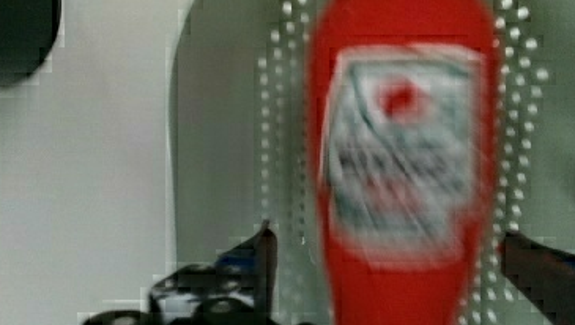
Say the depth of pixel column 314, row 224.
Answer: I'd say 9.0 in.
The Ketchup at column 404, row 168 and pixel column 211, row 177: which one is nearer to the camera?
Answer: That would be the Ketchup at column 404, row 168.
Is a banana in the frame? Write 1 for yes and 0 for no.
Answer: 0
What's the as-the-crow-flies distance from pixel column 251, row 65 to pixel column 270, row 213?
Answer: Looks like 2.7 in.
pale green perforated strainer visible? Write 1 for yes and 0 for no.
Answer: 1
